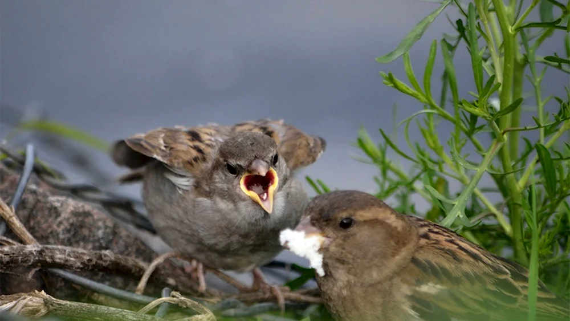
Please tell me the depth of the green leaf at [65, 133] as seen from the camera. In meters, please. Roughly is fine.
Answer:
Approximately 0.59 meters.
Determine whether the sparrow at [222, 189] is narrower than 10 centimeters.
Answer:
yes
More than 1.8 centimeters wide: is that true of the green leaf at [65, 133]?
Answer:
no
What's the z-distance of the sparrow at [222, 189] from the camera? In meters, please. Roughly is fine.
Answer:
It's roughly 0.50 meters from the lens.
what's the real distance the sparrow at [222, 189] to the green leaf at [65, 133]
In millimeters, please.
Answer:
My estimate is 131 millimeters.
